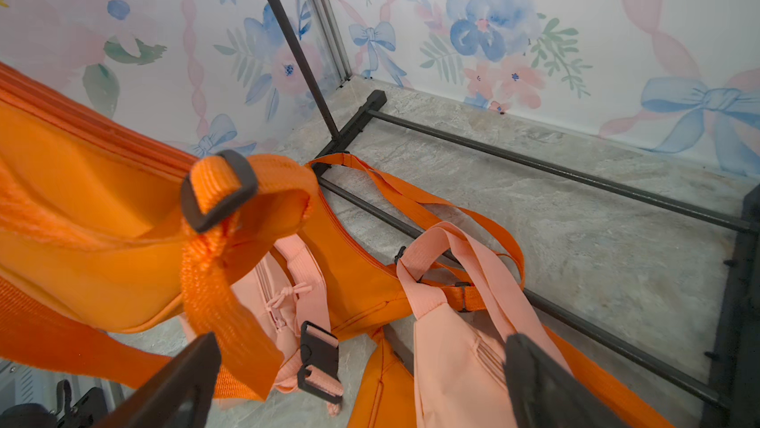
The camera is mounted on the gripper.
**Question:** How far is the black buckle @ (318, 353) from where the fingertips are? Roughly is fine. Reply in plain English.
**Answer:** About 21 centimeters.

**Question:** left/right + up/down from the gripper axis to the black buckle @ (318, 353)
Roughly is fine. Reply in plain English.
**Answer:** It's 5 centimeters to the left and 17 centimeters down in the gripper's frame.

